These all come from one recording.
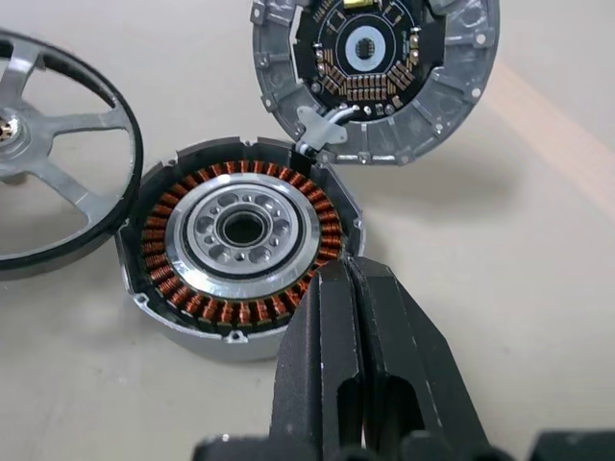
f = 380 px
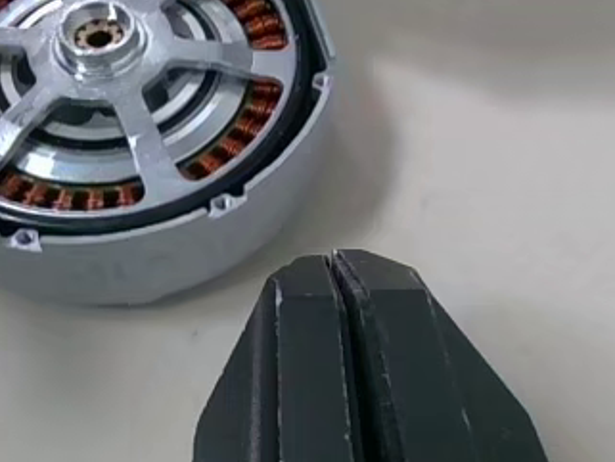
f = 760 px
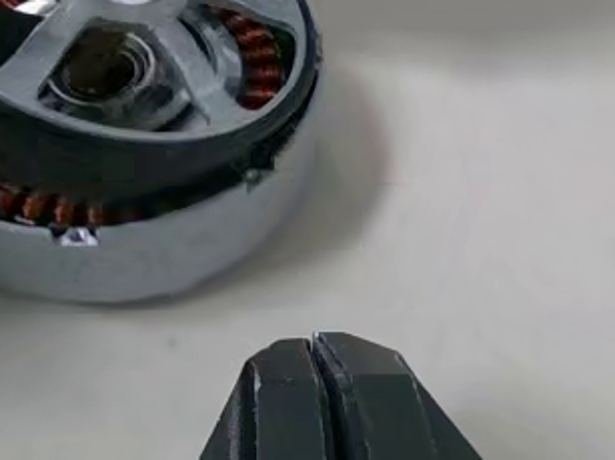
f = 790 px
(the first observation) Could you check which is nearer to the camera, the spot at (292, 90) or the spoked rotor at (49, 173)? Comparing the spot at (292, 90) and the spoked rotor at (49, 173), the smaller distance from the camera belongs to the spoked rotor at (49, 173).
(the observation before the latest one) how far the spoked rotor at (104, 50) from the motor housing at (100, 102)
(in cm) The straight-line distance between the spoked rotor at (104, 50) and the motor housing at (100, 102) is 1.1 cm.
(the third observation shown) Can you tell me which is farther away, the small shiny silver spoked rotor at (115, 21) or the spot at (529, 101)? Of the small shiny silver spoked rotor at (115, 21) and the spot at (529, 101), the more remote from the camera is the spot at (529, 101).
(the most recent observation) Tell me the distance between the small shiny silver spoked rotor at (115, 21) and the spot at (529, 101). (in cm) distance from the small shiny silver spoked rotor at (115, 21) to the spot at (529, 101) is roughly 10.6 cm
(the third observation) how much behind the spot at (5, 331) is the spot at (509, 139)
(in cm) Compared with the spot at (5, 331), the spot at (509, 139) is farther from the lens by 4.2 cm.
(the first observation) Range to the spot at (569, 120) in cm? By my estimate, the spot at (569, 120) is 23.2 cm from the camera.
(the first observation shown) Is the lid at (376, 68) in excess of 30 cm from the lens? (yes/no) no
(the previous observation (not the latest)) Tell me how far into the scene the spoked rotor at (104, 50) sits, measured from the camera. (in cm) The camera depth at the spoked rotor at (104, 50) is 14.3 cm.
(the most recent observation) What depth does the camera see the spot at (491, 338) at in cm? The camera is separated from the spot at (491, 338) by 16.0 cm.
